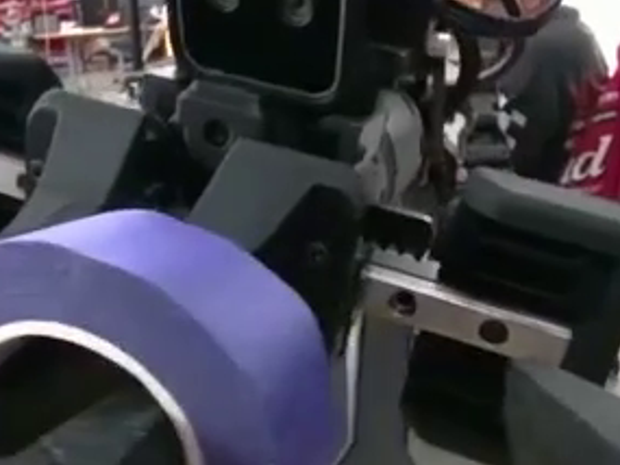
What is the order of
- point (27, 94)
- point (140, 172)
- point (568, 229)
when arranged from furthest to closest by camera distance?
point (27, 94) → point (140, 172) → point (568, 229)

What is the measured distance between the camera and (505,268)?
0.146 m

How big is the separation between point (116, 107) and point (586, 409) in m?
0.114

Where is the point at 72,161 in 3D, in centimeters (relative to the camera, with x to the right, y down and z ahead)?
(-5.0, -1.5, 14.9)

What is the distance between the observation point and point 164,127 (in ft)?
0.550

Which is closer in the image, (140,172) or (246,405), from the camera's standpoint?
(246,405)

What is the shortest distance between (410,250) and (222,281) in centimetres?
7.5

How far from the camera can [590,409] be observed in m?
0.085

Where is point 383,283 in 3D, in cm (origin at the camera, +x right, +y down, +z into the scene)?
(1.6, 1.1, 15.1)

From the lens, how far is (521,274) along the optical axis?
145mm

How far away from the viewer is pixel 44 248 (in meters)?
0.084

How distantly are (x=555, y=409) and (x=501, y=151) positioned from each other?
147.3 cm

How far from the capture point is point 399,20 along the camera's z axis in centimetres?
16.9

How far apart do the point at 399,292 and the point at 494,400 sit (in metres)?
0.035

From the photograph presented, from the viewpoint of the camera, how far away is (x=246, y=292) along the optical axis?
0.299 feet

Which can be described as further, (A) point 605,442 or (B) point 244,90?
(B) point 244,90

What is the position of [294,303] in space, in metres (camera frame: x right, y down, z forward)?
(-0.002, 0.010, 0.098)

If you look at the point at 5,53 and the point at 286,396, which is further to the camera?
the point at 5,53

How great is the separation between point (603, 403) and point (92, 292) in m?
0.064

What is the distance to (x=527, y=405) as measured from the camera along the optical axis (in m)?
0.098

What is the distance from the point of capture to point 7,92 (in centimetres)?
18.0

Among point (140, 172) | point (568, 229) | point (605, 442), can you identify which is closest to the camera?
point (605, 442)

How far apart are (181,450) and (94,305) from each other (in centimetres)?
2.1
